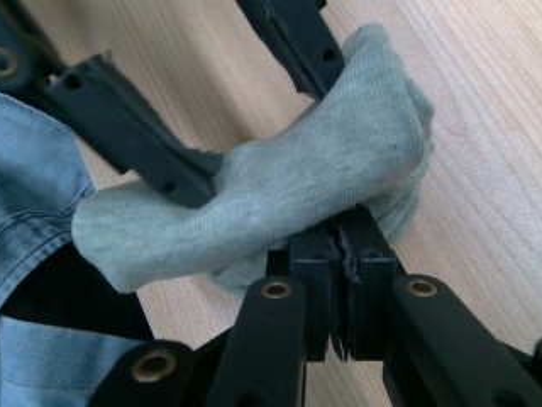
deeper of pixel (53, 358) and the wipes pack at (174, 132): Wipes pack not visible
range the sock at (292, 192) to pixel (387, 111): 24 mm
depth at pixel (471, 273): 107 mm
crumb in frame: No
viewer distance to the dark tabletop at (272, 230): No dark tabletop in this image
